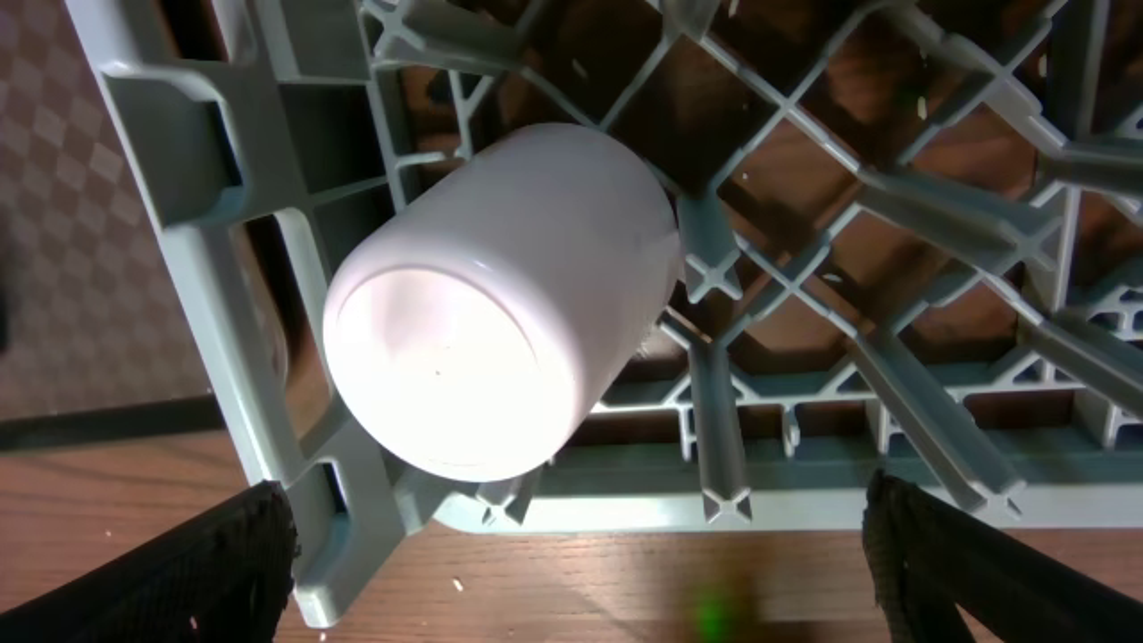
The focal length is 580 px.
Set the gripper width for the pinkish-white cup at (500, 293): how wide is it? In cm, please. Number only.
5.4
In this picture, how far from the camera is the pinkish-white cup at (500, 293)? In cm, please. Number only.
10.1
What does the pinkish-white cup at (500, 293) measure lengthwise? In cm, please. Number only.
9.7
